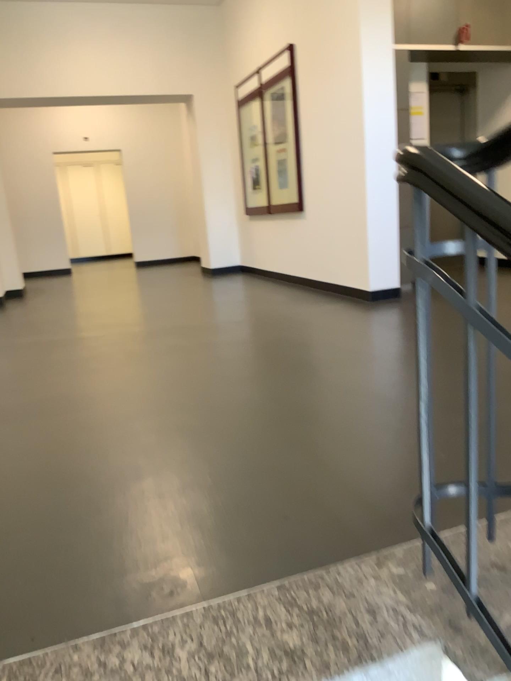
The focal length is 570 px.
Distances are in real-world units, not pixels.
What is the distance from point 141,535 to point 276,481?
470mm

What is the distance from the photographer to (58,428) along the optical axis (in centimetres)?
249

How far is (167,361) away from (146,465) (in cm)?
147

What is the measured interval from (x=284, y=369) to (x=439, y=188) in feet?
7.13

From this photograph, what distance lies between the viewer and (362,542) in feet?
4.86

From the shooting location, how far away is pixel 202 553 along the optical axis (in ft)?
4.84

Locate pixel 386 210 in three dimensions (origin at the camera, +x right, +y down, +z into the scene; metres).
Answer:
(1.08, -1.01, 4.70)

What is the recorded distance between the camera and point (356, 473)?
1.85m

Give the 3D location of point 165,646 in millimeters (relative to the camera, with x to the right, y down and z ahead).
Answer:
(-182, 640, 1169)

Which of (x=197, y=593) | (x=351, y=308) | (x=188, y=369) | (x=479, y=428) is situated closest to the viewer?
(x=479, y=428)

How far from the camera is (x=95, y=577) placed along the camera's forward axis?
55.4 inches

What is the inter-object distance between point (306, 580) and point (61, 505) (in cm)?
85

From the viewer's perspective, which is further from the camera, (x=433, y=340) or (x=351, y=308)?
(x=351, y=308)

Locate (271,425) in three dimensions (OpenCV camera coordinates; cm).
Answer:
(7, 38, 234)

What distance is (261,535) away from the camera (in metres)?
1.54

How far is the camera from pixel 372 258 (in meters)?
4.80

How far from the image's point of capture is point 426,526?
3.99 feet

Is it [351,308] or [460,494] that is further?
[351,308]

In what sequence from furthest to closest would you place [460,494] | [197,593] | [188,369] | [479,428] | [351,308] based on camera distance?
[351,308], [188,369], [197,593], [460,494], [479,428]

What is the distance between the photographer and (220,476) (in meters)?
1.91

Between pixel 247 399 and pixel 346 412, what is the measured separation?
51 cm

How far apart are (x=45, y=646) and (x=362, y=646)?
65cm

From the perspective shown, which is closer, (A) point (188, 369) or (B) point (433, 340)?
(B) point (433, 340)
